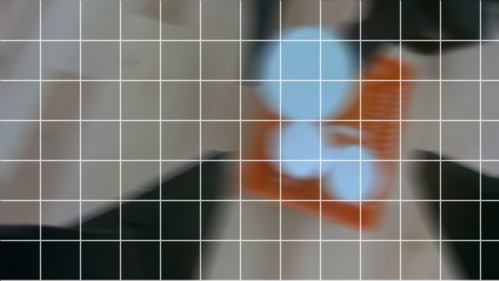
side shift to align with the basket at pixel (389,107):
Right: 0.078 m.
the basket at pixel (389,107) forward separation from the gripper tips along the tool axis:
0.176 m.
